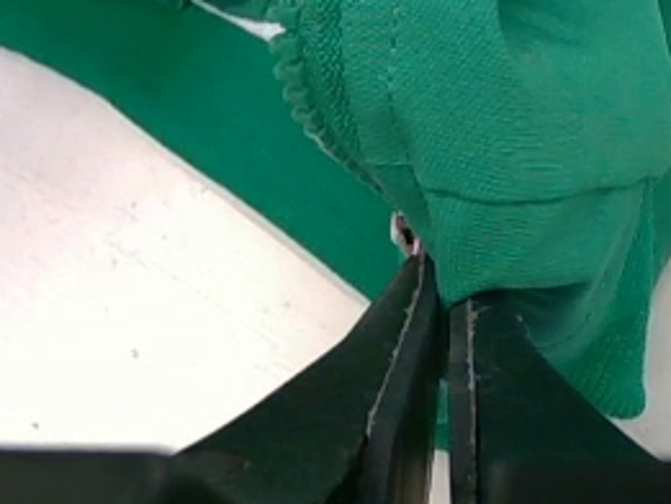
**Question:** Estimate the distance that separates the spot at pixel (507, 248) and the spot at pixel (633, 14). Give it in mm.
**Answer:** Roughly 46 mm in a straight line.

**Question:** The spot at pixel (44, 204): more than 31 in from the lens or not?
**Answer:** no

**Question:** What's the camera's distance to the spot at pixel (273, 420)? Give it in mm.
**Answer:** About 89 mm from the camera.

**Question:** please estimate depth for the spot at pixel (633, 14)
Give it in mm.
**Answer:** Maybe 146 mm.

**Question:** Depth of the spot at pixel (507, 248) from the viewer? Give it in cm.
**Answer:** 12.9 cm or so.

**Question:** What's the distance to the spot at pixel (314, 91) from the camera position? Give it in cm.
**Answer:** Roughly 13.4 cm.

